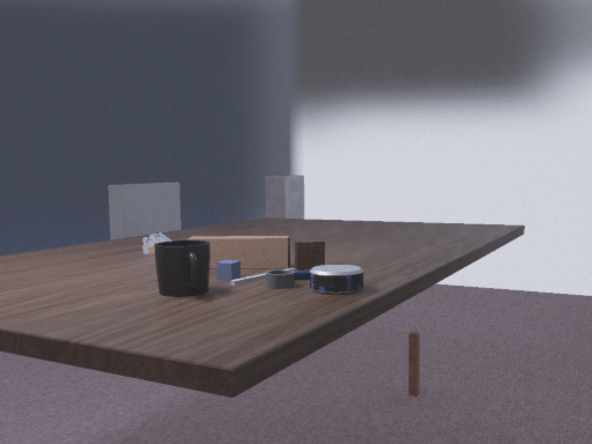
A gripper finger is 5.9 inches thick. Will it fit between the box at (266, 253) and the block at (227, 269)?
No.

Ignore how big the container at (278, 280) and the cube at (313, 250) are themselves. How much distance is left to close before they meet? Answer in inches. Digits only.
5.4

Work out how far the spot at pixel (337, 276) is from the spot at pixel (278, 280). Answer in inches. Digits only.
4.3

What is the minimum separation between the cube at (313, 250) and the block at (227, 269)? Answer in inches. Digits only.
4.9

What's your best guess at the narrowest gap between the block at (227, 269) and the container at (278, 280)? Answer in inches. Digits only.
3.2

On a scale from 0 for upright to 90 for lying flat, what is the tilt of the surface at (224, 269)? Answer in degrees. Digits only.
1

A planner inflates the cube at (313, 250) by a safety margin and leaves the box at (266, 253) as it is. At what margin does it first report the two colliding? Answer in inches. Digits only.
0.4

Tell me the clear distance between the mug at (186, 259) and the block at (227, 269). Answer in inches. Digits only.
2.8

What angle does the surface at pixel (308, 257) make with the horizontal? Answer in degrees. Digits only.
90

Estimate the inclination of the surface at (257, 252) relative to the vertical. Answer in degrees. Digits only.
0

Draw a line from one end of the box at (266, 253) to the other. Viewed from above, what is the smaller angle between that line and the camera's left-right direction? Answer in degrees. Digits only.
6

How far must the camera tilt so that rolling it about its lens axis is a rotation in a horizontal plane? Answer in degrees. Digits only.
85

